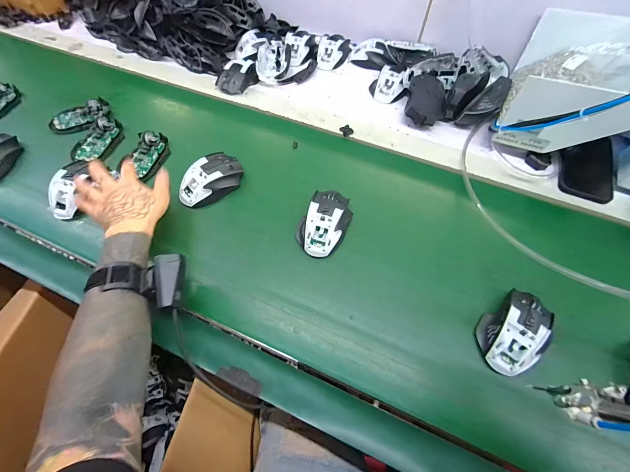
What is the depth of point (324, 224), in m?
0.449
